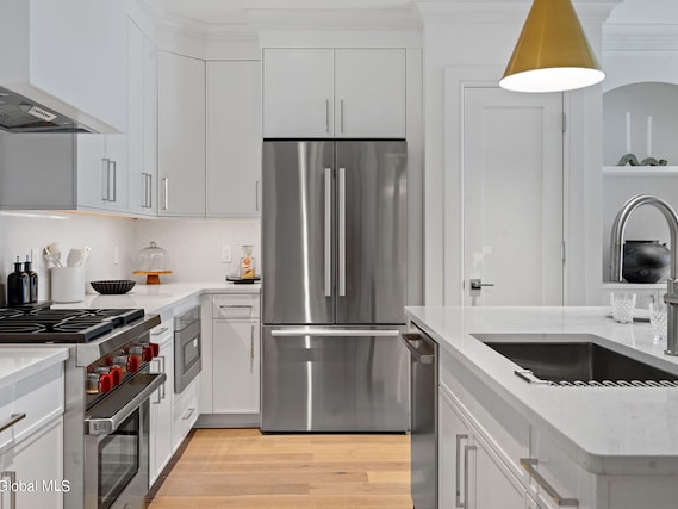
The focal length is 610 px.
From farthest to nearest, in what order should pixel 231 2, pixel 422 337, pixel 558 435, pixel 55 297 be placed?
pixel 231 2 > pixel 55 297 > pixel 422 337 > pixel 558 435

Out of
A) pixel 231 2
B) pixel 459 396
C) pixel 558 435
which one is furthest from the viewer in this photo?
pixel 231 2

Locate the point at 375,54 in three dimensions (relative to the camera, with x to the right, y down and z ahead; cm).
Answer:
(24, -129, 392)

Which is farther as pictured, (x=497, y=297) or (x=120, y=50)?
(x=497, y=297)

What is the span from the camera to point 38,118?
2343 millimetres

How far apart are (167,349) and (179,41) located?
82.7 inches

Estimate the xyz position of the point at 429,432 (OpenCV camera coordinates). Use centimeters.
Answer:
(34, 66, 227)

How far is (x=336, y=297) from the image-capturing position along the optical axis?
12.4 feet

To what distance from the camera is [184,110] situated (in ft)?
13.2

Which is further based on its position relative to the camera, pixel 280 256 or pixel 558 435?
pixel 280 256

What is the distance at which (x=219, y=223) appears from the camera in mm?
4437

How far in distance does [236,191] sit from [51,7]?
2195 millimetres

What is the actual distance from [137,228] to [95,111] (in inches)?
84.0

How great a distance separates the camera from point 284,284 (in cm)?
378

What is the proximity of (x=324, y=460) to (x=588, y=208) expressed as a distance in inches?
86.9

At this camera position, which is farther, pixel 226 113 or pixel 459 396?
pixel 226 113

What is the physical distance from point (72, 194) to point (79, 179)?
0.08 metres

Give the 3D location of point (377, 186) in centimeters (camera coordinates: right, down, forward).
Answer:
(24, -42, 378)

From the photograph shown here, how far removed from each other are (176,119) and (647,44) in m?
3.26

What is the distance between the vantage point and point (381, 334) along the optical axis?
149 inches

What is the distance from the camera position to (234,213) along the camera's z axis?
4096 millimetres

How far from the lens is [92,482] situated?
6.25 feet

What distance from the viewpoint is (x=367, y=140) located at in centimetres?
383
